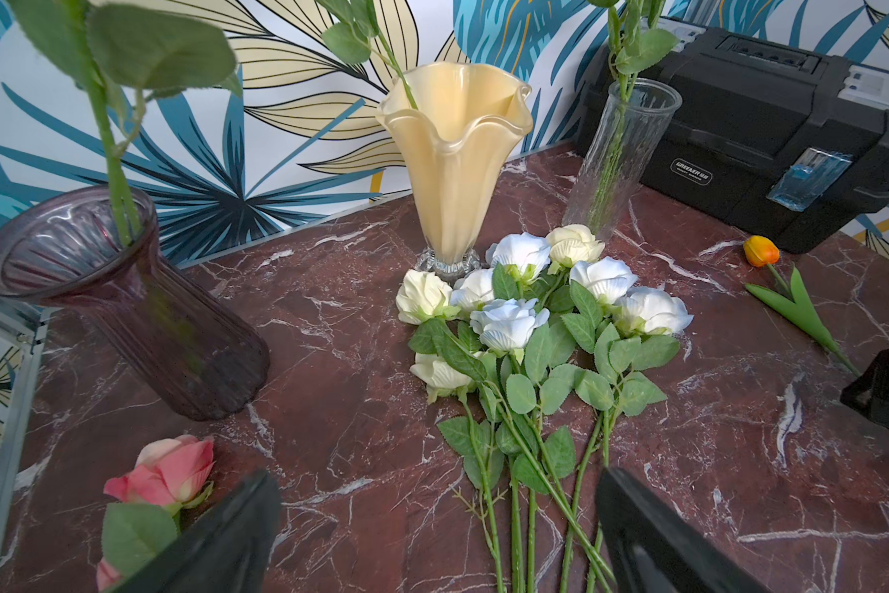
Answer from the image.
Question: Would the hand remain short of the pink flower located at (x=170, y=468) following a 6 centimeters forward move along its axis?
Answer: Yes

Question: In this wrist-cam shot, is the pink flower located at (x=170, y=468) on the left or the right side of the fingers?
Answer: left

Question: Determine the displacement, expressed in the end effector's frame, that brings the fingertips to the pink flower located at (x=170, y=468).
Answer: Left by 23.1 centimeters, down by 17.0 centimeters, forward by 13.2 centimeters

